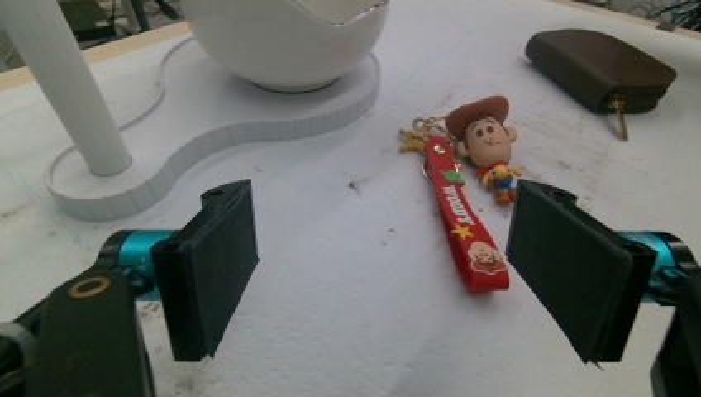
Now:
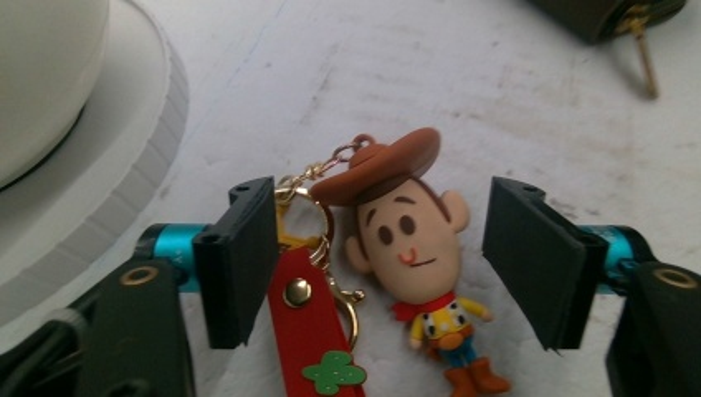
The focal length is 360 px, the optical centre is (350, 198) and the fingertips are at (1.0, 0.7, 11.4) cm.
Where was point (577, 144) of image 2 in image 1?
[578, 146]
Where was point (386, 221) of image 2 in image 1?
[481, 127]
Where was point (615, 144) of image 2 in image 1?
[598, 150]
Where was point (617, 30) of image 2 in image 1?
[608, 106]
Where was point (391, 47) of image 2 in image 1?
[484, 91]
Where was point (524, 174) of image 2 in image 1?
[546, 150]
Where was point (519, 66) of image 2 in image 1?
[553, 113]
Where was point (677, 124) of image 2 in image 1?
[634, 152]
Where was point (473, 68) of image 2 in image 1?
[527, 108]
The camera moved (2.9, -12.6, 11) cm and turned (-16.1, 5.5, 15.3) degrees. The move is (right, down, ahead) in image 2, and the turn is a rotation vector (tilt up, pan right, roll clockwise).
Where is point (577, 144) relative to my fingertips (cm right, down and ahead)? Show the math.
In image 1: (578, 146)
Lens distortion: small
Without the rotation = (578, 146) rotated by (16.1, -5.5, -15.3) degrees = (517, -17)
Shift in y = -17 − 144 = -161 px
Pixels from centre = -17 − 198 = -215 px
Depth = (focal length × move down − pixels from centre × move ahead) ÷ shift = (360 × (-12.6) − (-215) × 11) ÷ (-161) = (-4536 − (-2365)) ÷ (-161) = -2171 ÷ (-161) = 13.5 cm
Right of the camera = (x − centre x) × depth ÷ focal length = (577 − 350) × 13.5 ÷ 360 = 8.5 cm
Down from the camera = (y − centre y) × depth ÷ focal length = (144 − 198) × 13.5 ÷ 360 = -2.0 cm
From the fingertips = (right, down, depth) − fingertips = (8.5, -2.0, 13.5) − (1.0, 0.7, 11.4) = (7.5, -2.7, 2.1) cm
Between the fingers? no
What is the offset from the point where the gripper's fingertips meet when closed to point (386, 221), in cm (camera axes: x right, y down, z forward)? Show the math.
In image 1: (481, 127)
Lens distortion: small
Without the rotation = (481, 127) rotated by (16.1, -5.5, -15.3) degrees = (417, -14)
Shift in y = -14 − 221 = -235 px
Pixels from centre = -14 − 198 = -212 px
Depth = (focal length × move down − pixels from centre × move ahead) ÷ shift = (360 × (-12.6) − (-212) × 11) ÷ (-235) = (-4536 − (-2332)) ÷ (-235) = -2204 ÷ (-235) = 9.4 cm
Right of the camera = (x − centre x) × depth ÷ focal length = (386 − 350) × 9.4 ÷ 360 = 0.9 cm
Down from the camera = (y − centre y) × depth ÷ focal length = (221 − 198) × 9.4 ÷ 360 = 0.6 cm
From the fingertips = (right, down, depth) − fingertips = (0.9, 0.6, 9.4) − (1.0, 0.7, 11.4) = (-0.1, -0.1, -2.0) cm
Between the fingers? yes
